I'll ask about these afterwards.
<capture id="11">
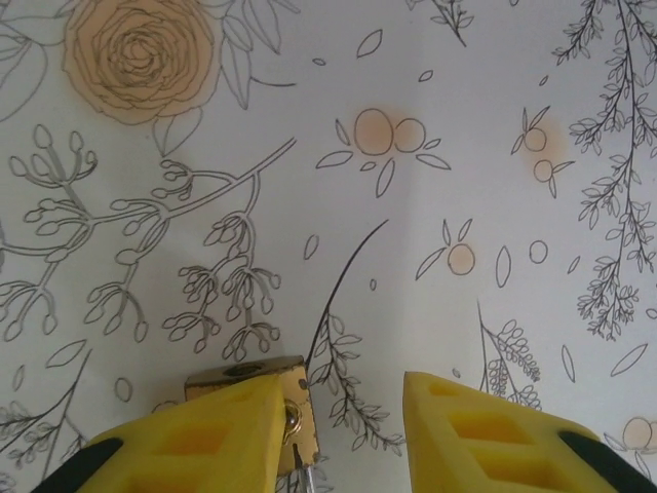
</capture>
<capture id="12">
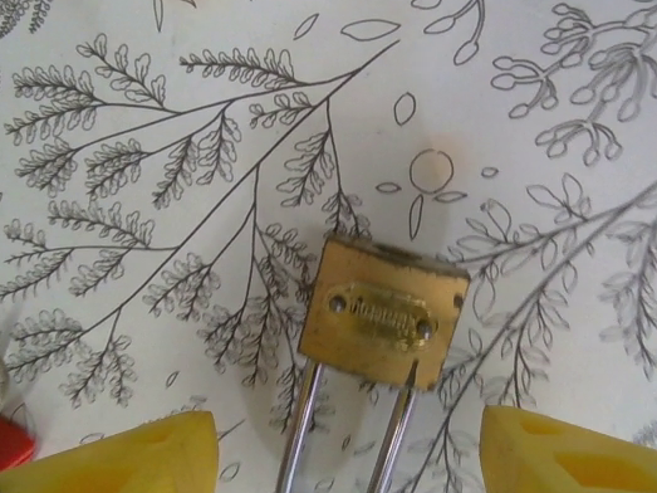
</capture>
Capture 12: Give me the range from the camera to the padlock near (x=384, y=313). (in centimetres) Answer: Roughly 10 cm
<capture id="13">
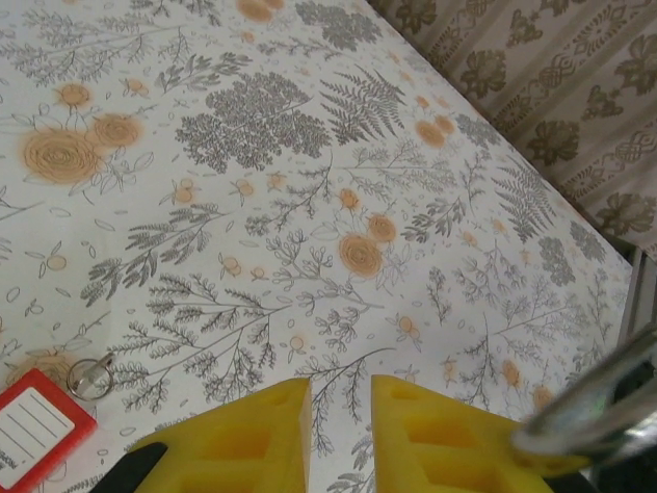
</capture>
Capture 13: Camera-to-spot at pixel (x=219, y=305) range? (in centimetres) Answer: Roughly 26 cm
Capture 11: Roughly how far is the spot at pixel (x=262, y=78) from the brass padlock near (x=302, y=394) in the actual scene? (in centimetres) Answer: Roughly 8 cm
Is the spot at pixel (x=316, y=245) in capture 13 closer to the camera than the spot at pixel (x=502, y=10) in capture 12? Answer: No
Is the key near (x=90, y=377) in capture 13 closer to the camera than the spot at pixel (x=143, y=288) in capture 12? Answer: No
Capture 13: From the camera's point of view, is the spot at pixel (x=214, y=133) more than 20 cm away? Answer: Yes
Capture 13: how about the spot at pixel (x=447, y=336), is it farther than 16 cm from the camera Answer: Yes
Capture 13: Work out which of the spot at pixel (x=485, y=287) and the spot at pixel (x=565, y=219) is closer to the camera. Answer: The spot at pixel (x=485, y=287)
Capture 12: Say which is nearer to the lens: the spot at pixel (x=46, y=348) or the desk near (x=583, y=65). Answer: The desk near (x=583, y=65)
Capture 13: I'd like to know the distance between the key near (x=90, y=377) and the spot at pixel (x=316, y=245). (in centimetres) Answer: Roughly 17 cm
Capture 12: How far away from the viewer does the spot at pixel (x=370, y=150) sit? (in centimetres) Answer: Roughly 10 cm
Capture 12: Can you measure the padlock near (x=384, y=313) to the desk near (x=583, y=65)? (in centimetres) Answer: Roughly 6 cm
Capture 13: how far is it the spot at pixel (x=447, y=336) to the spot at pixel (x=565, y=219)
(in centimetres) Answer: Roughly 30 cm
